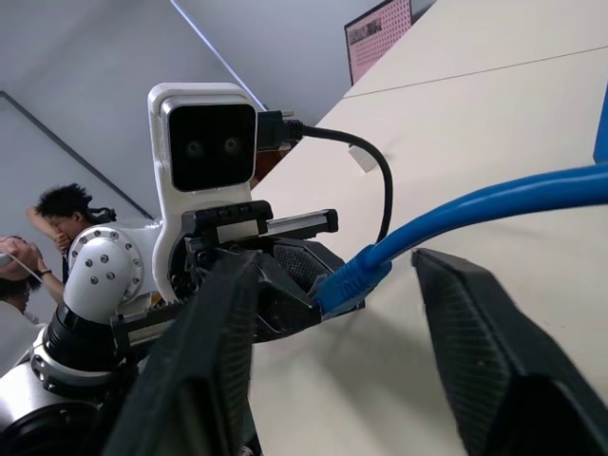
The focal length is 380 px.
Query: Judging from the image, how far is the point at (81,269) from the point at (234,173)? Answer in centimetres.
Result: around 14cm
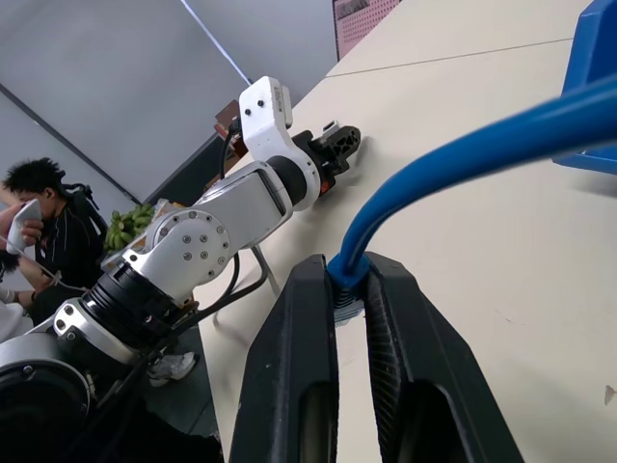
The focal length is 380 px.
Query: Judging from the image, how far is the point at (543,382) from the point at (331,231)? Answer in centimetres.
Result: around 20cm
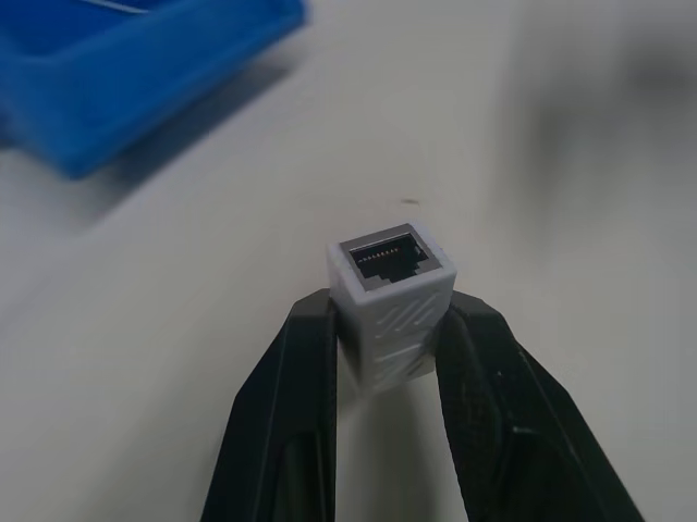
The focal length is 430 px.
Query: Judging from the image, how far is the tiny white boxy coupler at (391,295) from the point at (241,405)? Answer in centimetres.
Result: around 3cm
